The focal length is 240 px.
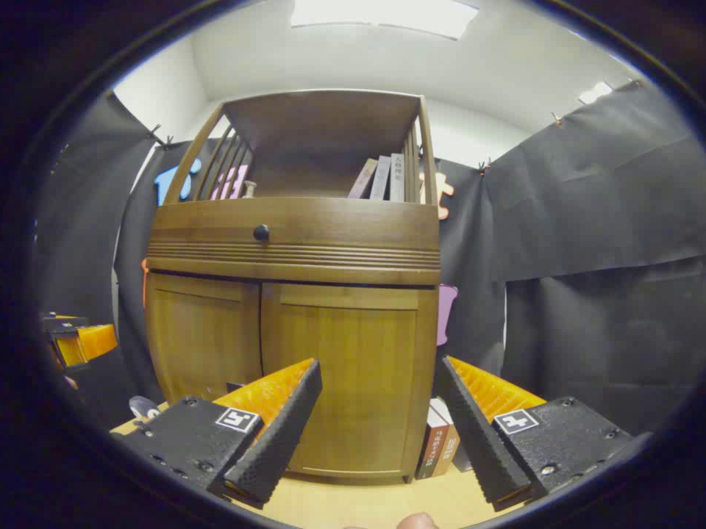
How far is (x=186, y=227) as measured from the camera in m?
0.36

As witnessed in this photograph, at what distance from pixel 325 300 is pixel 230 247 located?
187 millimetres

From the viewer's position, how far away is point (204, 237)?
1.179 ft

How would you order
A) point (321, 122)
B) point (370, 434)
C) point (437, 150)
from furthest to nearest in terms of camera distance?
point (437, 150) → point (321, 122) → point (370, 434)

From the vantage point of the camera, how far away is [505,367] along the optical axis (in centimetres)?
86.8

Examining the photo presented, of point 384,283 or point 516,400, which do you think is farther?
point 384,283

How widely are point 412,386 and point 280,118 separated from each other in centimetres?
82.2

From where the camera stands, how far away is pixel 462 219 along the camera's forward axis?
1.11 meters

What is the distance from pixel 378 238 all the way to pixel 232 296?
25.9 centimetres

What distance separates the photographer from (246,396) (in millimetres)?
92

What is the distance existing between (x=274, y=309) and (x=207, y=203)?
262 mm

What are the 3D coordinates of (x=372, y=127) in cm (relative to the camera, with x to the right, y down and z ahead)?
(4.7, -48.6, 62.2)

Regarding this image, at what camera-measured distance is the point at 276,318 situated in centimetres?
34.3

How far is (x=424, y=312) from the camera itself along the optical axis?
34.1cm

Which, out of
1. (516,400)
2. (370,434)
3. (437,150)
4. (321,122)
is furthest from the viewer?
(437,150)

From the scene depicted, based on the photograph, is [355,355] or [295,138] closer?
[355,355]

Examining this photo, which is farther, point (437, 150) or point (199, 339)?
point (437, 150)

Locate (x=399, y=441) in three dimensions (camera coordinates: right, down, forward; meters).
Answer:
(0.072, 0.367, 0.310)

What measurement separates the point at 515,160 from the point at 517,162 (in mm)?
21

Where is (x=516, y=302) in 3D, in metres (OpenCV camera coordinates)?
(0.740, 0.195, 0.876)

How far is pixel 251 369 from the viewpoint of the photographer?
329mm

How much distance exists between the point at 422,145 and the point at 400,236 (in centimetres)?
29.2

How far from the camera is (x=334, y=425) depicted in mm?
317
